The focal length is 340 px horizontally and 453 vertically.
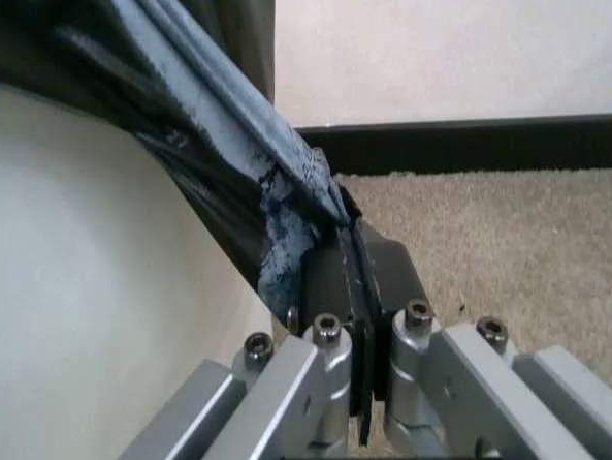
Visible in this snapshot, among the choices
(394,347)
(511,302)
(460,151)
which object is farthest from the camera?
(460,151)

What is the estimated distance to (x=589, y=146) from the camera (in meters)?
0.379

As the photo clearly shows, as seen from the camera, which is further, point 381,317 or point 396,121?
point 396,121

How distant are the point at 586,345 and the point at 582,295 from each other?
4.4cm

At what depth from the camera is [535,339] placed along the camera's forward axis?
273 mm

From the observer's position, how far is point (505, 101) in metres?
0.368

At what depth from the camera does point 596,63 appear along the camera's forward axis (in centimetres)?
34.0

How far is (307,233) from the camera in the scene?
12.5 cm

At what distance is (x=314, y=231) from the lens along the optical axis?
4.95 inches

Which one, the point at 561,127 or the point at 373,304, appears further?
the point at 561,127

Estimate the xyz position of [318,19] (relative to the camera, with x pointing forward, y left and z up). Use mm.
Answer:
(339, -13, 160)

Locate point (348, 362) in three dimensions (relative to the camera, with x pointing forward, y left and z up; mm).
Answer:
(86, -11, -26)

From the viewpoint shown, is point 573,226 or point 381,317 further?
point 573,226

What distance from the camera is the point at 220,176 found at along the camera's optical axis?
0.359ft

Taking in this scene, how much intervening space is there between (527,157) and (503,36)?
0.118 metres

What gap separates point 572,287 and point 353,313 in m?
0.307

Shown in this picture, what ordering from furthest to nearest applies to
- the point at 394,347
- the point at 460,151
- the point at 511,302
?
the point at 460,151, the point at 511,302, the point at 394,347

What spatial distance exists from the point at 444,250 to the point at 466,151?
0.374ft

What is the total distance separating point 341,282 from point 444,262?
0.847 ft

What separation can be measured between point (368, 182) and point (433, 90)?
10.5 centimetres

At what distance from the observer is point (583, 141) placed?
0.378 meters

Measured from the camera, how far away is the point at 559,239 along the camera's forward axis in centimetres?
33.2

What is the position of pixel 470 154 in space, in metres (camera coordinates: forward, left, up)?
(0.396, -0.195, 0.067)
